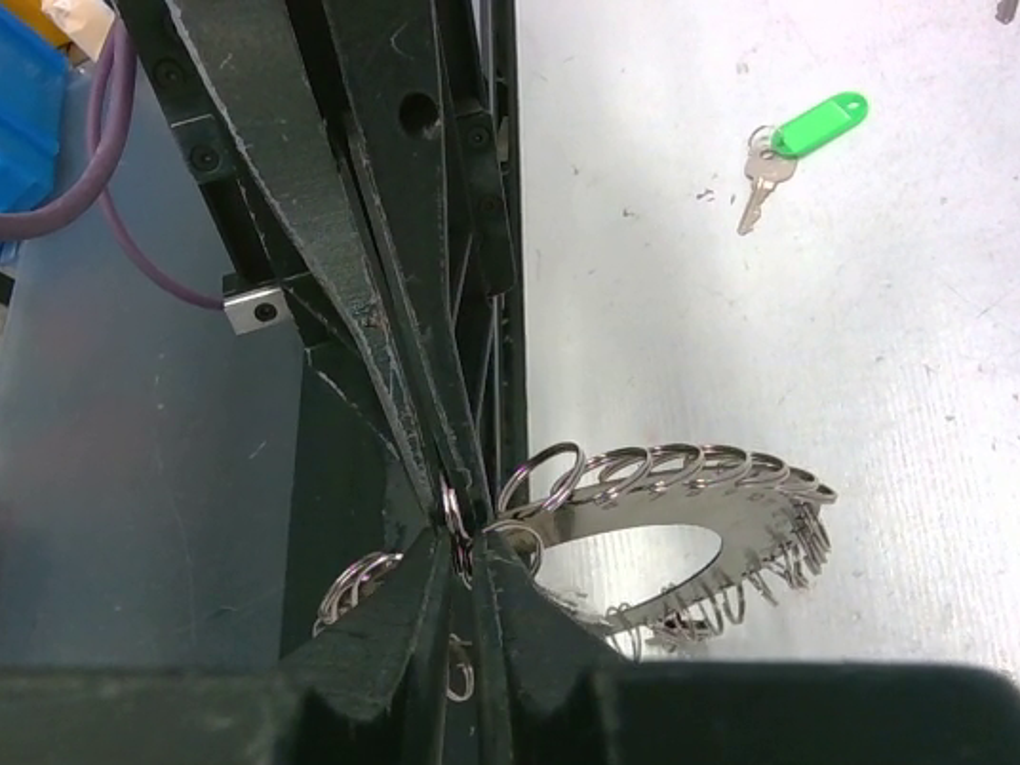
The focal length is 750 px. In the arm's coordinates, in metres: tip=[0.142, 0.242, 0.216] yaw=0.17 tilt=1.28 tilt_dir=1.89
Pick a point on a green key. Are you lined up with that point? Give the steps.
Green key: pixel (845, 109)
Where the gripper would land if lowered vertically: (686, 662)
Offset right in the picture ≈ 0.111 m
Offset up in the picture ≈ 0.266 m
Picture right, in the arm's axes = (cos(yaw), sin(yaw)) = (cos(0.17), sin(0.17)) = (0.986, 0.169)
Picture up, in the arm's axes = (-sin(yaw), cos(yaw)) = (-0.169, 0.986)
Move = offset right × picture right + offset up × picture up = 0.111 × (0.986, 0.169) + 0.266 × (-0.169, 0.986) = (0.064, 0.281) m
Target = tip + move = (0.142, 0.242) + (0.064, 0.281) = (0.206, 0.523) m
Length of the move = √(0.064² + 0.281²) = 0.288 m
Lined up (within 0.02 m)? 0.288 ≥ 0.02, so no
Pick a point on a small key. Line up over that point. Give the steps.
Small key: pixel (769, 170)
Where the gripper would land if lowered vertically: (686, 662)
Offset right in the picture ≈ 0.070 m
Offset up in the picture ≈ 0.246 m
Picture right, in the arm's axes = (cos(yaw), sin(yaw)) = (cos(0.17), sin(0.17)) = (0.986, 0.169)
Picture up, in the arm's axes = (-sin(yaw), cos(yaw)) = (-0.169, 0.986)
Move = offset right × picture right + offset up × picture up = 0.070 × (0.986, 0.169) + 0.246 × (-0.169, 0.986) = (0.027, 0.254) m
Target = tip + move = (0.142, 0.242) + (0.027, 0.254) = (0.169, 0.496) m
Length of the move = √(0.027² + 0.254²) = 0.255 m
Already lined up (within 0.02 m)? 0.255 ≥ 0.02, so no
